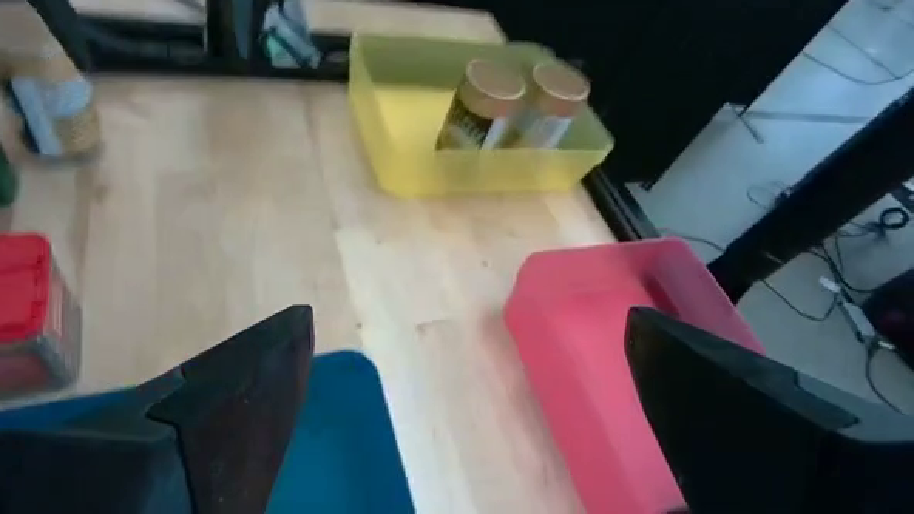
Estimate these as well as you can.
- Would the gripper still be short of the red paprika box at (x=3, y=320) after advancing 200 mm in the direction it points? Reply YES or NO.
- NO
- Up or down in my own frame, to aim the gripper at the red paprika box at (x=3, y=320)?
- It's down.
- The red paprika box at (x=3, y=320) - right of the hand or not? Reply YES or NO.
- NO
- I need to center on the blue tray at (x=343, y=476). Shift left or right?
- Left for the blue tray at (x=343, y=476).
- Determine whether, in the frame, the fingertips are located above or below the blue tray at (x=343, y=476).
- In the frame, the fingertips are above the blue tray at (x=343, y=476).
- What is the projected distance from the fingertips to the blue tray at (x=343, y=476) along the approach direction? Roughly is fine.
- The blue tray at (x=343, y=476): 16 cm.
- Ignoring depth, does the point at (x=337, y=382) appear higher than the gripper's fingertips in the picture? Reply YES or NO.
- NO.
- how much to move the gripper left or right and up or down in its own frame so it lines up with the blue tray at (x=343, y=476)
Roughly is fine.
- Move 6 cm left and 20 cm down.
